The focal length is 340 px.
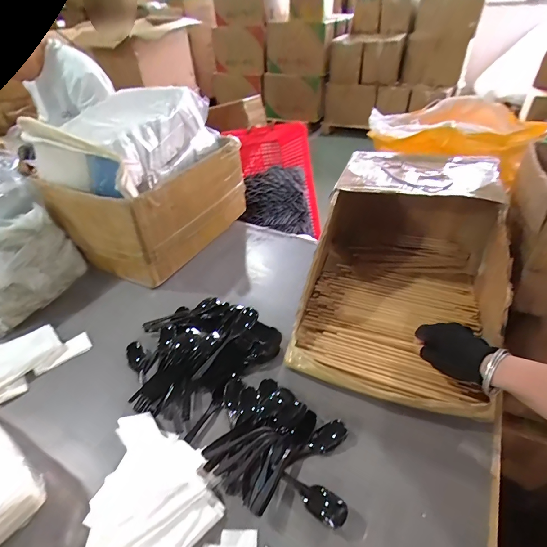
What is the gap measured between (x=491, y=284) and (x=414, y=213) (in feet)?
0.82

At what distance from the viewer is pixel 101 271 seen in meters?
0.80

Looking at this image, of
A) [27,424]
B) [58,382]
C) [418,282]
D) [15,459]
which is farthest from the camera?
[418,282]

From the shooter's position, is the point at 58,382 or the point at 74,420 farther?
the point at 58,382

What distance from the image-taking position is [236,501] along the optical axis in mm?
427

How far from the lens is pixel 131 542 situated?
363 mm

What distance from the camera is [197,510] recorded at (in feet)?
1.34

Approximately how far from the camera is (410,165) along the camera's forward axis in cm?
70.0

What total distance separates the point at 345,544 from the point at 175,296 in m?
0.53

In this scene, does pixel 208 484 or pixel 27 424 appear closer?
pixel 208 484

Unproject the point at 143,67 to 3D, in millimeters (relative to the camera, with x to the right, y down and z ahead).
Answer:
(-674, -1068, 1747)

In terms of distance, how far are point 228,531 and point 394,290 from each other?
19.17 inches

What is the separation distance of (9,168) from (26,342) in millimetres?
365

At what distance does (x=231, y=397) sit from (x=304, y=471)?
0.478 feet

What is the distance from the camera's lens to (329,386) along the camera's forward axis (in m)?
0.54

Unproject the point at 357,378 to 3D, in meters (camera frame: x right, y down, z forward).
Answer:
(0.128, 0.161, 0.515)

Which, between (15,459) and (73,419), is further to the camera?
(73,419)

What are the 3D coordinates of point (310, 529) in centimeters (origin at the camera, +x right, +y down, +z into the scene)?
(4.3, 30.4, 40.0)

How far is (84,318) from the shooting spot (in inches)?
27.70

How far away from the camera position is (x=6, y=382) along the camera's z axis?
561mm

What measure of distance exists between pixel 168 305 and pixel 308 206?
1.10 meters

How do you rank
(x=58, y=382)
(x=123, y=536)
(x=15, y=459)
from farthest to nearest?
(x=58, y=382), (x=15, y=459), (x=123, y=536)

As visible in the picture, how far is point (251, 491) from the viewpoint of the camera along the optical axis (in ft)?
1.38
